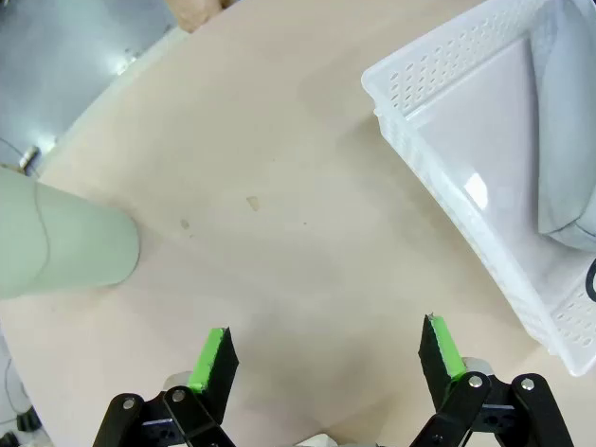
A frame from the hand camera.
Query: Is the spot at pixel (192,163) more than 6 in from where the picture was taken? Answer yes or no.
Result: Yes
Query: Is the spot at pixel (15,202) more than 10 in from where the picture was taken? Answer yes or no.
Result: No
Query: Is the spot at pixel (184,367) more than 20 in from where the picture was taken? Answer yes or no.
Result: No
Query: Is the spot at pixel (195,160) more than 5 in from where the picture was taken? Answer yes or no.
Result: Yes
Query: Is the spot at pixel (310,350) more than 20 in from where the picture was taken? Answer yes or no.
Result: No
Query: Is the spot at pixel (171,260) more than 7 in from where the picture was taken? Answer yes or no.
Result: Yes
